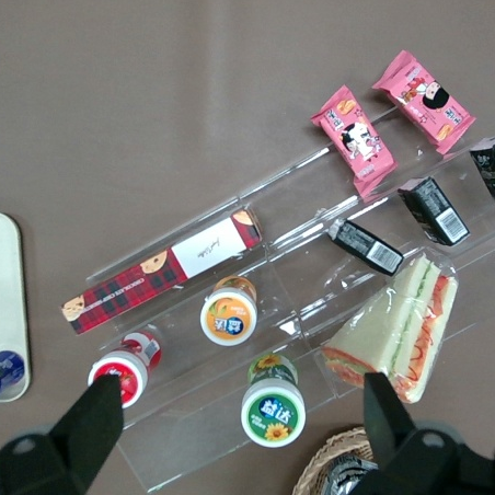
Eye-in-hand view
**If this image were a map with north pointing up, which of the green-lidded jar or the sandwich would lie further north?**
the sandwich

**Suppose a robot drags the sandwich a little to the left. Relative to the image, is that away from the centre or toward the centre?**
toward the centre

**If a grasp were aimed at the exact centre of this view, on which side of the sandwich would the gripper close, right or left?**
left

